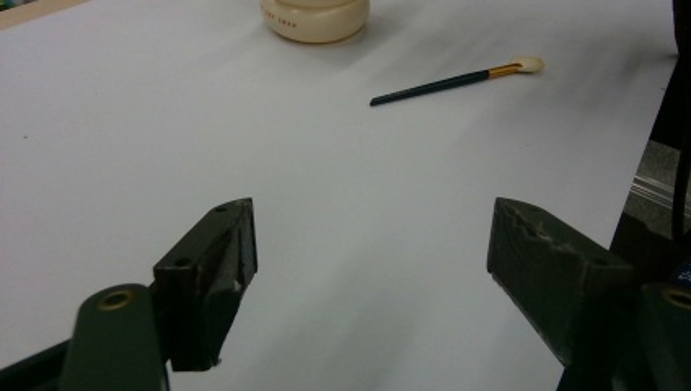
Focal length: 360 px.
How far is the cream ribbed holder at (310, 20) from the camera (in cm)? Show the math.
Actual size ≈ 9.0 cm
Opposite edges: (266, 21), (365, 21)
Size in pixels = 365 - 266 = 99 px
Distance from the camera = focal length · actual size / size in pixels = 360 · 9.0 / 99 = 32.7 cm
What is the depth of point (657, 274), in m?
0.244
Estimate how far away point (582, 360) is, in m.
0.070
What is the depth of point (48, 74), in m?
0.273
